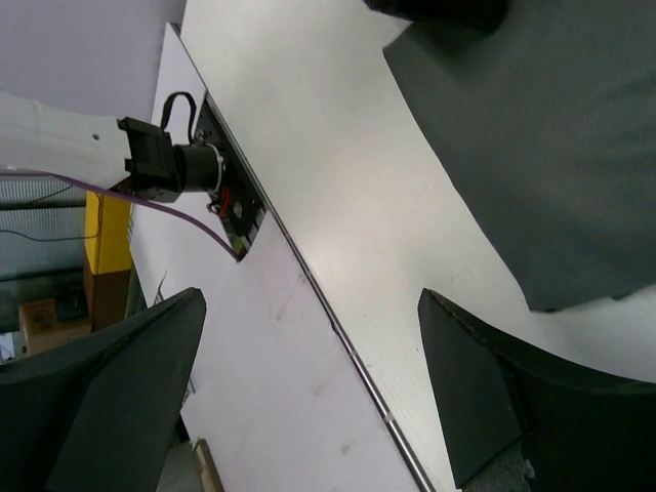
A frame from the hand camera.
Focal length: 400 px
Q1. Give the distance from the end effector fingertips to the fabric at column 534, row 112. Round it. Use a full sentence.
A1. The fabric at column 534, row 112 lies roughly 0.17 metres from the fingertips.

